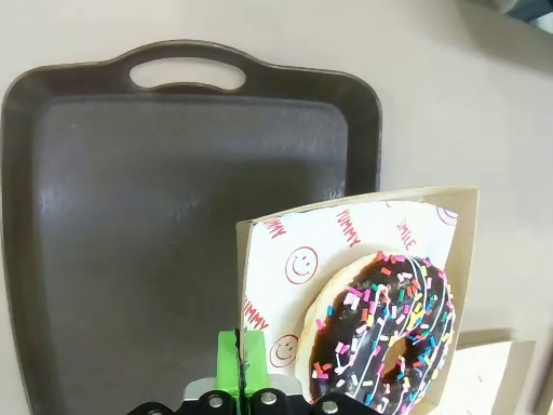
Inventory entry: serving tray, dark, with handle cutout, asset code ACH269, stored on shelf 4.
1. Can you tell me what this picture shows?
A gripper with green fingertips is reaching toward an open box holding a chocolate-frosted donut with colourful sprinkles, next to a dark tray with a handle on a pale surface.
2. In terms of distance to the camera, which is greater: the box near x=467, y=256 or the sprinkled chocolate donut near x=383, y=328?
The box.
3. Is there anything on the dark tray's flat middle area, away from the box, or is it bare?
That part of the tray is bare.
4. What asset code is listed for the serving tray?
ACH269
